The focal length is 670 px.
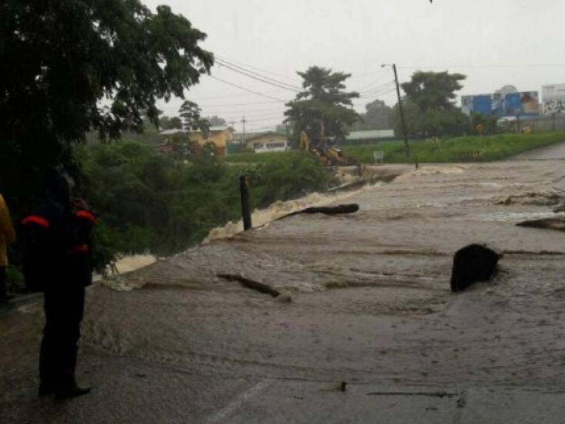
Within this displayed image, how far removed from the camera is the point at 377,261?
10188 mm

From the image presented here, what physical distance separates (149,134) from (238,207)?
15.0 meters

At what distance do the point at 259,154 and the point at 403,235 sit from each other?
4531cm

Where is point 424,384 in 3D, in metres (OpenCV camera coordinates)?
(0.95, 1.16, 4.56)

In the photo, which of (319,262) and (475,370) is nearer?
(475,370)

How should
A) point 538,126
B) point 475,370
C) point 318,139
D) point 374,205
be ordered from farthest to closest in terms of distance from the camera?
point 538,126 > point 318,139 > point 374,205 > point 475,370

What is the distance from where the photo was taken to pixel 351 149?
224ft

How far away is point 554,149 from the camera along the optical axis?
176ft

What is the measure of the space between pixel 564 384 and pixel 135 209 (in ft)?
91.7

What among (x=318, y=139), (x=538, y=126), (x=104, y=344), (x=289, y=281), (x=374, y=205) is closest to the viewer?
(x=104, y=344)

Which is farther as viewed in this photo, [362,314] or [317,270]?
[317,270]

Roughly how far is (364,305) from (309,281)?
1.65 metres

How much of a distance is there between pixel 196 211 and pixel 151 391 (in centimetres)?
2895

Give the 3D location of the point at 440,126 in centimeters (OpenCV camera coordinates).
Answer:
(1635, -883, 6936)

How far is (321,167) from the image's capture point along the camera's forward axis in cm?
4320

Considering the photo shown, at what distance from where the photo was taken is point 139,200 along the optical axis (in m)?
31.0

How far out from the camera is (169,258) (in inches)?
430

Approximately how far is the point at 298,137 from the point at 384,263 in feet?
192

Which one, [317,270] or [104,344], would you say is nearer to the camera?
[104,344]

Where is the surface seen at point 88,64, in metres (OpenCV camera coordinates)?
(-2.86, -2.18, 9.96)

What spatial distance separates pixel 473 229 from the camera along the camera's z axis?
44.4ft

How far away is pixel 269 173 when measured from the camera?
146 feet

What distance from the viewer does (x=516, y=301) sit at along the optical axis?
6923 mm
